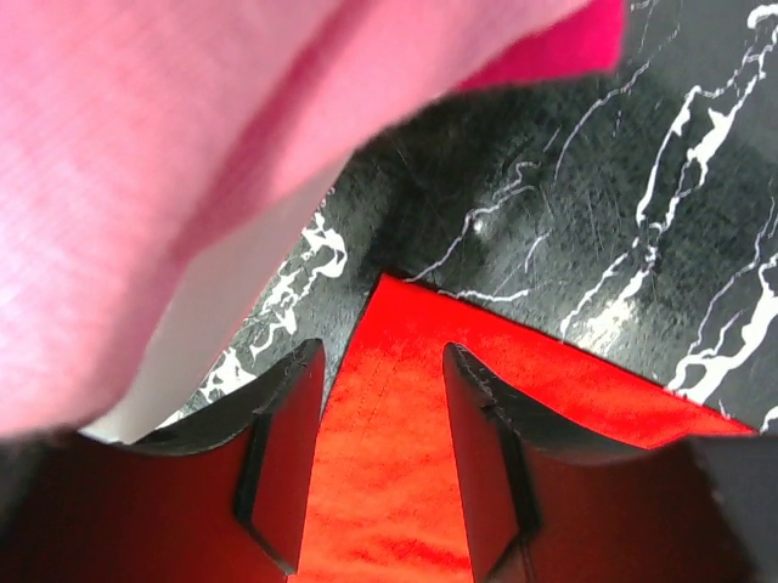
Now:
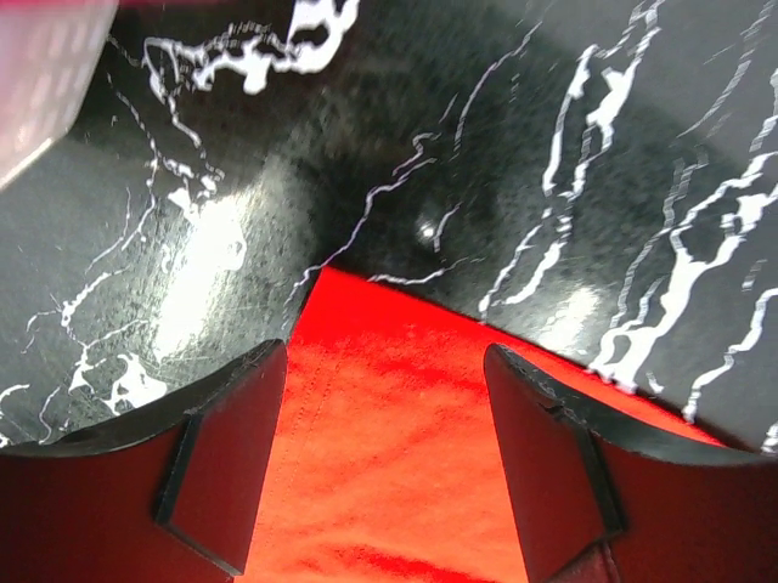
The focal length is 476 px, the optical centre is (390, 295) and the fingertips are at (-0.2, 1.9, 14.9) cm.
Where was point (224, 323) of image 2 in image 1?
[317, 326]
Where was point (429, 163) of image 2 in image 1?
[528, 190]
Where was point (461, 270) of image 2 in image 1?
[546, 291]
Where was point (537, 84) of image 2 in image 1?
[641, 120]
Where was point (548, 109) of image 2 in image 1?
[649, 144]
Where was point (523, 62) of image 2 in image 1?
[629, 99]
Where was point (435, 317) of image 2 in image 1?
[515, 333]
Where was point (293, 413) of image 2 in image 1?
[352, 412]
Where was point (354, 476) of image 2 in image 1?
[407, 473]
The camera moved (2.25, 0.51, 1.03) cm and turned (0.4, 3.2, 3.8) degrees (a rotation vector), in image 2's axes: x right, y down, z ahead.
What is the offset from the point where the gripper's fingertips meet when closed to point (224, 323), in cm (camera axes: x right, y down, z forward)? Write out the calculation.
Match in image 1: (317, 326)
Lens distortion: small
Corrected for the turn = (317, 326) rotated by (-0.4, -3.2, -3.8) degrees = (292, 335)
Disparity in x = 292 − 224 = 68 px
Pixels from centre = 292 − 390 = -98 px
Depth = (focal length × move right − pixels from centre × move ahead) / disparity = (476 × 2.25 − (-98) × 1.03) / 68 = (1071 − (-100.94)) / 68 = 1171.94 / 68 = 17.2 cm
Right of the camera = (x − centre x) × depth / focal length = (224 − 390) × 17.2 / 476 = -6.0 cm
Down from the camera = (y − centre y) × depth / focal length = (323 − 295) × 17.2 / 476 = 1.0 cm
From the fingertips = (right, down, depth) − fingertips = (-6.0, 1.0, 17.2) − (-0.2, 1.9, 14.9) = (-5.8, -0.9, 2.3) cm
Between the fingers? no
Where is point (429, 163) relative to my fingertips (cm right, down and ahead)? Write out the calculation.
Match in image 1: (528, 190)
Lens distortion: small
Corrected for the turn = (528, 190) rotated by (-0.4, -3.2, -3.8) degrees = (492, 187)
Disparity in x = 492 − 429 = 63 px
Pixels from centre = 492 − 390 = 102 px
Depth = (focal length × move right − pixels from centre × move ahead) / disparity = (476 × 2.25 − 102 × 1.03) / 63 = (1071 − 105.06) / 63 = 965.94 / 63 = 15.3 cm
Right of the camera = (x − centre x) × depth / focal length = (429 − 390) × 15.3 / 476 = 1.3 cm
Down from the camera = (y − centre y) × depth / focal length = (163 − 295) × 15.3 / 476 = -4.2 cm
From the fingertips = (right, down, depth) − fingertips = (1.3, -4.2, 15.3) − (-0.2, 1.9, 14.9) = (1.5, -6.1, 0.4) cm
Between the fingers? no
